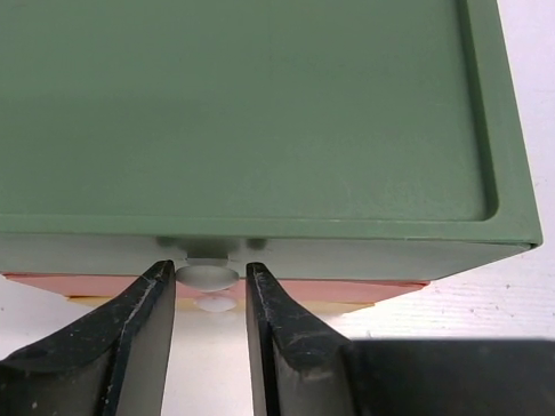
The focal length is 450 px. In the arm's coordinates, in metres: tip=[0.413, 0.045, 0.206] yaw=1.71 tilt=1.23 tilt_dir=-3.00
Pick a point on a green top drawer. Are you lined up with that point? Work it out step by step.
Green top drawer: at (296, 108)
Where the gripper would land, going straight down: (209, 271)
Offset right in the image ≈ 0.026 m
Offset up in the image ≈ 0.040 m
Image right, in the arm's axes = (cos(yaw), sin(yaw)) = (cos(1.71), sin(1.71)) = (-0.139, 0.990)
Image up, in the arm's axes = (-sin(yaw), cos(yaw)) = (-0.990, -0.139)
Move = offset right × image right + offset up × image up = 0.026 × (-0.139, 0.990) + 0.040 × (-0.990, -0.139) = (-0.043, 0.020) m
Goal = tip + move = (0.413, 0.045) + (-0.043, 0.020) = (0.370, 0.065) m
Length of the move = √((-0.043)² + 0.020²) = 0.047 m
Lined up (within 0.02 m)? 0.047 ≥ 0.02, so no
